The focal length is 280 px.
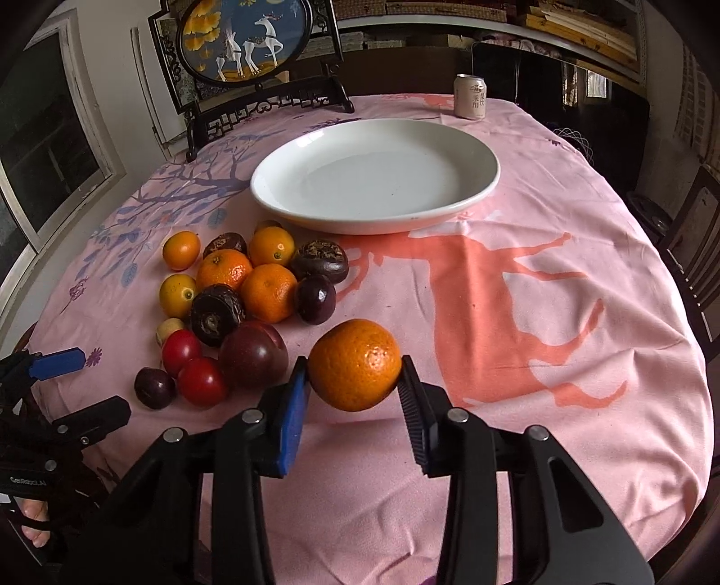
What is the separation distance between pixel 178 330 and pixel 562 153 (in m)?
0.506

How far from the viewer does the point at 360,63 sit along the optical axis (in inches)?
35.73

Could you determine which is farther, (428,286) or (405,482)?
(428,286)

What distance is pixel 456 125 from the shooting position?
0.382 meters

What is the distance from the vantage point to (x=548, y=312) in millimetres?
150

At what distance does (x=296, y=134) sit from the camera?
404 mm

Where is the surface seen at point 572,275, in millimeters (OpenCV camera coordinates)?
(163, -14, 162)

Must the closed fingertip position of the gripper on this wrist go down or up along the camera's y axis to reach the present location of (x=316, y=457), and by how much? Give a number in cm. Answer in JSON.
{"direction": "down", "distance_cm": 4.2}

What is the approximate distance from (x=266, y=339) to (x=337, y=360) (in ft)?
0.155

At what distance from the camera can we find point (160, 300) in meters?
0.172

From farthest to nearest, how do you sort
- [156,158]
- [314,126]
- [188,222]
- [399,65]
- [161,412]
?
[156,158]
[399,65]
[314,126]
[188,222]
[161,412]

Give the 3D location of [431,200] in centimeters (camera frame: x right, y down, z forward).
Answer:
(6.7, -8.3, 23.2)

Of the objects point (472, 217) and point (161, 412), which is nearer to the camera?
point (161, 412)

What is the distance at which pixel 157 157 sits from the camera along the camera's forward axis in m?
1.085

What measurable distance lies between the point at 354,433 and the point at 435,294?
99 mm

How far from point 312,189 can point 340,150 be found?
96 millimetres

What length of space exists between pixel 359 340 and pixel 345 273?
0.085 m

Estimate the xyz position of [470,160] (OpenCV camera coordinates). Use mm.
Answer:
(123, -143, 255)

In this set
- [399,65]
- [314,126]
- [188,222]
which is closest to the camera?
[188,222]

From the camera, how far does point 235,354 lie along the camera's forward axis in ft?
0.421

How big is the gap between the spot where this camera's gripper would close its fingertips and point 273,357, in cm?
4.3

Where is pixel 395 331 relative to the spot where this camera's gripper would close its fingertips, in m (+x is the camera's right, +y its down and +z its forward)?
(0.022, -0.014, 0.033)

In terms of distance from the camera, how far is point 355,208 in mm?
238

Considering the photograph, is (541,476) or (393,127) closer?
(541,476)

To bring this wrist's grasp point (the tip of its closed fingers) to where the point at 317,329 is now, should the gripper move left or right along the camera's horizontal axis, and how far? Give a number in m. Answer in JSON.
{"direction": "left", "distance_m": 0.025}

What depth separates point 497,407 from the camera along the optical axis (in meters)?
0.110

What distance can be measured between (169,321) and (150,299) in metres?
0.077
